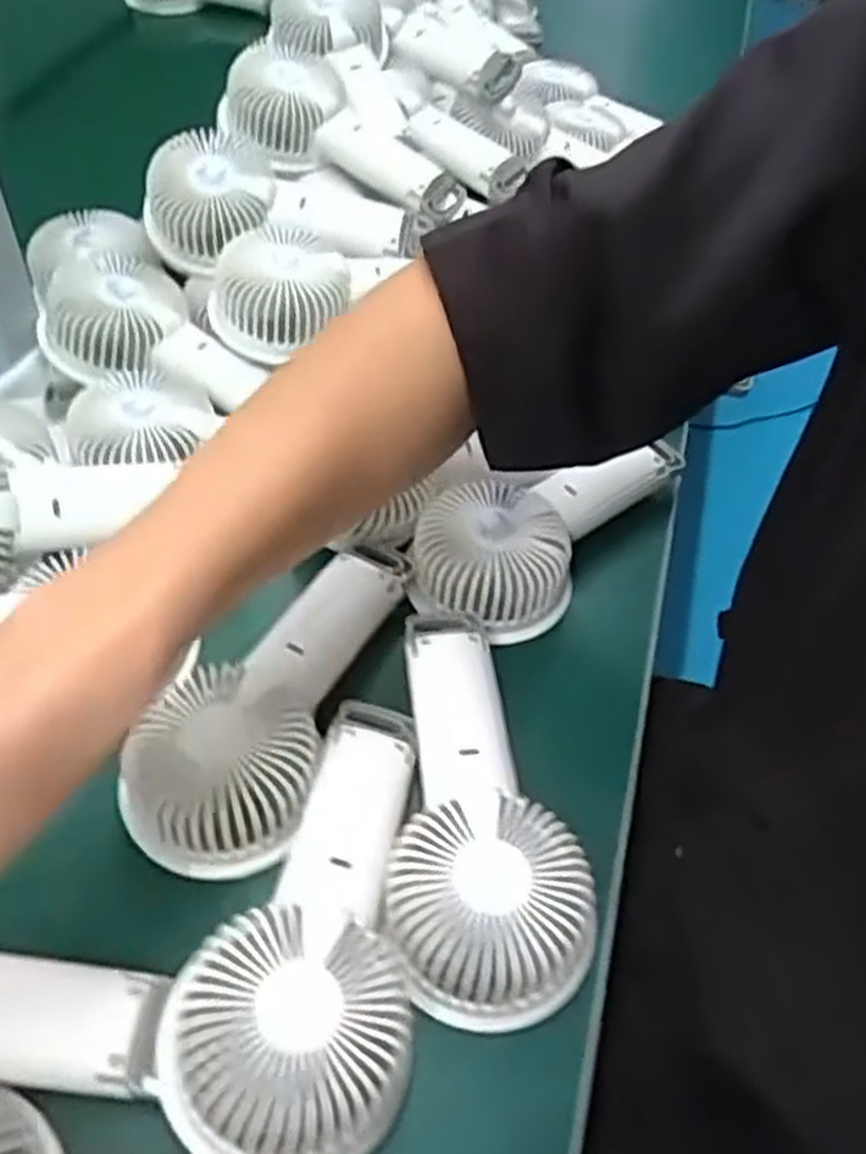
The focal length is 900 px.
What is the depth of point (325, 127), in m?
0.61
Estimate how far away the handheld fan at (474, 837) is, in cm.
39.1
